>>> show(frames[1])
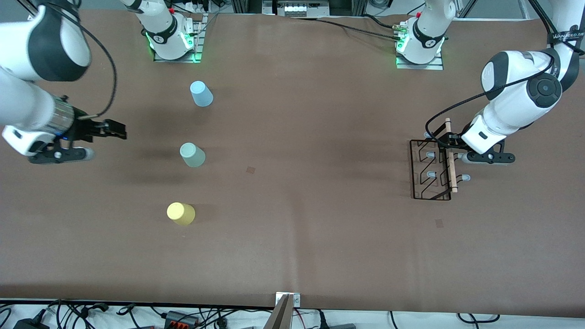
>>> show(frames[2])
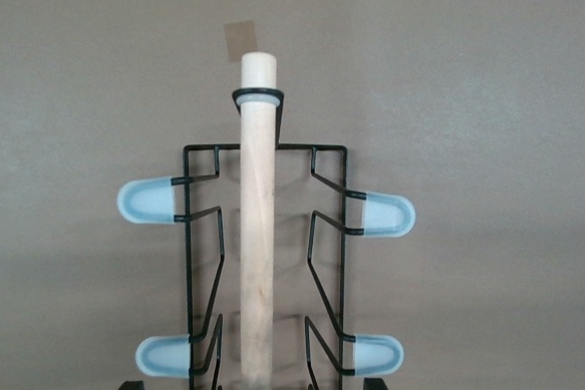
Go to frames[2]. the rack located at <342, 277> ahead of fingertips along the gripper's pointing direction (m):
0.17
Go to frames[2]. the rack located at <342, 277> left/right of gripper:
right
